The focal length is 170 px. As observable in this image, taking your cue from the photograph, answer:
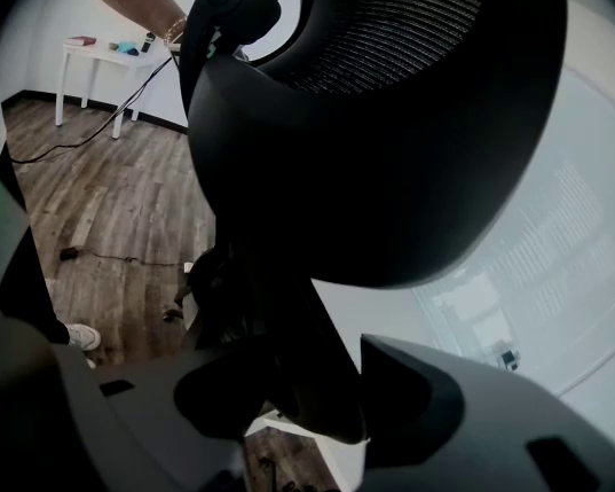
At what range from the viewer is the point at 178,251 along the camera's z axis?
105.5cm

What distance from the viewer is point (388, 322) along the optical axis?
46.9cm

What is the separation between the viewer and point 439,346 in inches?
18.59

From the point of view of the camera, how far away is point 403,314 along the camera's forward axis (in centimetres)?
51.7

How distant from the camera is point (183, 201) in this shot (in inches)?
51.18

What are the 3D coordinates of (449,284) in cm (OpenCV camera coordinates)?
(50.9, 13.8, 49.5)

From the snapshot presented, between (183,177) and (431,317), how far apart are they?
2.090m

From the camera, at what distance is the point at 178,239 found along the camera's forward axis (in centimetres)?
110.2

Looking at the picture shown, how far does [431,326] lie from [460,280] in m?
0.203

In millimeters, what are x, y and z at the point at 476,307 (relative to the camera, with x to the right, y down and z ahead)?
(577, 210, 412)

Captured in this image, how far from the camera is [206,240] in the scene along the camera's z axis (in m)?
1.253

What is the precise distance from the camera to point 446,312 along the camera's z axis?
1.595 ft

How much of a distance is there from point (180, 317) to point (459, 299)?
133.8cm

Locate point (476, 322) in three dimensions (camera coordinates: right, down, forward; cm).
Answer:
(57.6, 26.2, 40.0)

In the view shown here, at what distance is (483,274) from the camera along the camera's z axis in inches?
16.33

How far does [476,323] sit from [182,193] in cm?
204.6

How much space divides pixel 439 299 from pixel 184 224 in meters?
1.622
